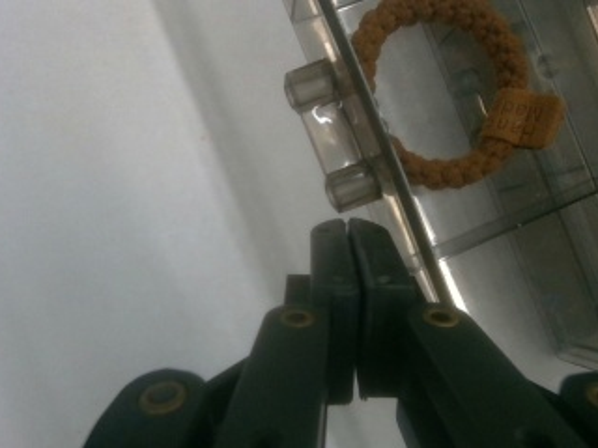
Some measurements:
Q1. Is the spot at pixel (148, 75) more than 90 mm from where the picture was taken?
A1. Yes

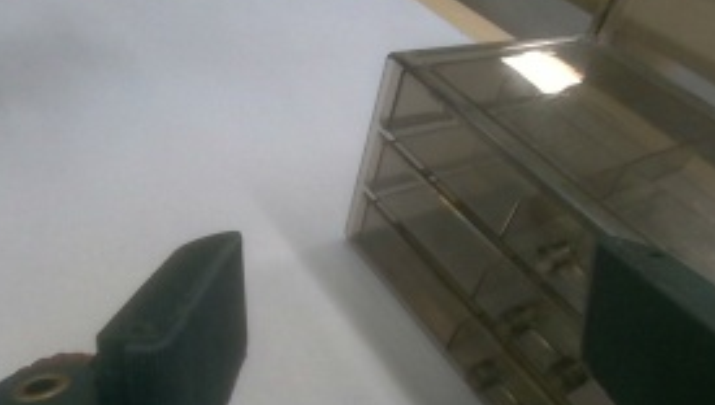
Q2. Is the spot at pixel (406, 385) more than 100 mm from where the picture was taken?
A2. Yes

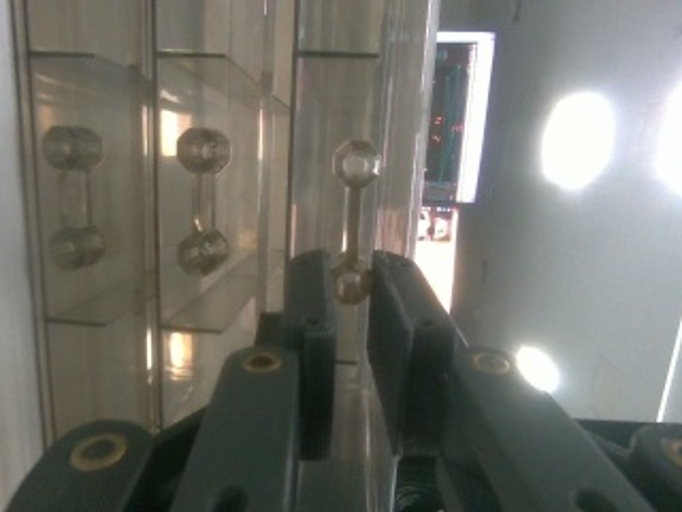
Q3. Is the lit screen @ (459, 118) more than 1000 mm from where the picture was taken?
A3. Yes

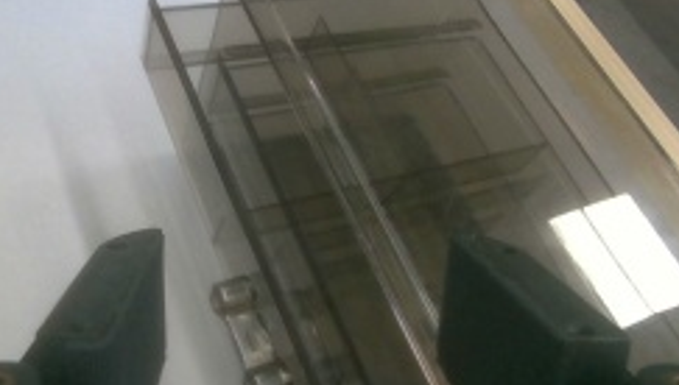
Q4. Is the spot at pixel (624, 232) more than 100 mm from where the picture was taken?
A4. Yes

